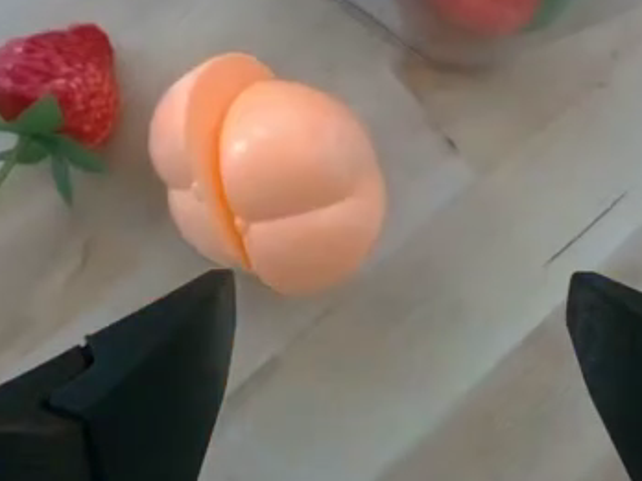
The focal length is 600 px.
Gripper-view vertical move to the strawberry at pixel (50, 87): Up
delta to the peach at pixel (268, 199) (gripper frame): 1.1 in left; 0.3 in up; 1.1 in forward
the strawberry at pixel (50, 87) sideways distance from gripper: 3.2 in left
